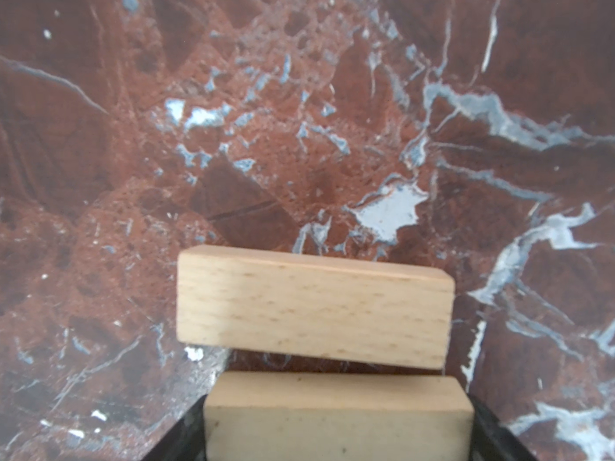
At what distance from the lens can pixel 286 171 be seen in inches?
3.65

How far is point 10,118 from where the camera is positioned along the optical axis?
4.01 inches

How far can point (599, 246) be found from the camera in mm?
83

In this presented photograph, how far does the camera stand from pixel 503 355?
9.0cm

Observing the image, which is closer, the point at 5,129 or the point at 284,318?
the point at 284,318

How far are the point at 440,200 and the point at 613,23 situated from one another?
6.5 centimetres

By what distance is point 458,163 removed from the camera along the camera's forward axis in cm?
8.6

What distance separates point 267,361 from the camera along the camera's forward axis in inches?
3.92

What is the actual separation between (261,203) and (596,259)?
0.10 meters

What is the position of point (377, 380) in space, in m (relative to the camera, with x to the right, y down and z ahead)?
(0.022, 0.043, 0.088)

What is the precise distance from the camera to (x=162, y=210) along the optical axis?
99mm

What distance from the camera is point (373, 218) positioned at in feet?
0.30

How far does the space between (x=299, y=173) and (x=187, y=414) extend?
0.07 m

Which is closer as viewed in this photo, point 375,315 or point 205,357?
point 375,315

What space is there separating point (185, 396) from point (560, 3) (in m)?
0.16

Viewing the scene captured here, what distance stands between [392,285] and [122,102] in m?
0.10

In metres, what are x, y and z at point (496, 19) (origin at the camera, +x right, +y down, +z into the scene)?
(0.054, -0.056, 0.081)

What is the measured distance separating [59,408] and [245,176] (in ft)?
0.34

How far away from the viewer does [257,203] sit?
95 millimetres

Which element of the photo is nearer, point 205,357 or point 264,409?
point 264,409

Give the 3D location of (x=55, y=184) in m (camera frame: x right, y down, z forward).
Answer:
(-0.079, -0.013, 0.102)
